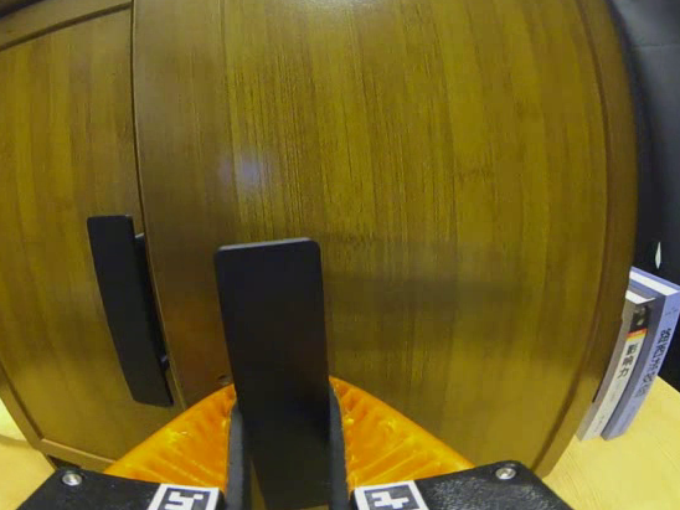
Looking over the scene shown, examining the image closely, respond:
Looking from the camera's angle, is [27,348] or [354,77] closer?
[354,77]

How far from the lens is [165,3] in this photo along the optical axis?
0.11m

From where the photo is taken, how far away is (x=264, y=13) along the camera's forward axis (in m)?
0.13

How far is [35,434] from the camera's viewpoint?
1.044 feet

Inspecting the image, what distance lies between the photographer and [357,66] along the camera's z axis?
144 mm

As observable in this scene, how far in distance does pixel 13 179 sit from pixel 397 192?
278 mm

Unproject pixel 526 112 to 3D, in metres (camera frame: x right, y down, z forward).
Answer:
(0.095, -0.075, 0.170)

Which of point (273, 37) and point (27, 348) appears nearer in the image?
point (273, 37)

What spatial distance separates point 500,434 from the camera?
236 millimetres

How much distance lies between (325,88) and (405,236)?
0.08 meters

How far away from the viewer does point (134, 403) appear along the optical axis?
28.7 centimetres

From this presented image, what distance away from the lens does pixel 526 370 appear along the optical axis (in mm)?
219

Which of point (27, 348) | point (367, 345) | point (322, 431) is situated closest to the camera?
point (322, 431)

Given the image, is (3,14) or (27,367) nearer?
(3,14)

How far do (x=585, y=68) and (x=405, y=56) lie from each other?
0.385 feet

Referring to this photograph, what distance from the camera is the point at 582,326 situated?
0.734 feet

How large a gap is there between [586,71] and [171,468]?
26.8cm

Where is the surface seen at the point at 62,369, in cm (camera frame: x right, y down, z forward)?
(-23.8, 12.7, 27.9)

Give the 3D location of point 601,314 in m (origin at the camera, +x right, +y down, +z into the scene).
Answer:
(0.176, 0.051, 0.224)

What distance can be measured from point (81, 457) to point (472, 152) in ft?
1.62

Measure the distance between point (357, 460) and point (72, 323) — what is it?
271mm

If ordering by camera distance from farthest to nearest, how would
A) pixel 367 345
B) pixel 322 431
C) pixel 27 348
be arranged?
1. pixel 27 348
2. pixel 367 345
3. pixel 322 431

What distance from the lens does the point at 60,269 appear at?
246 millimetres
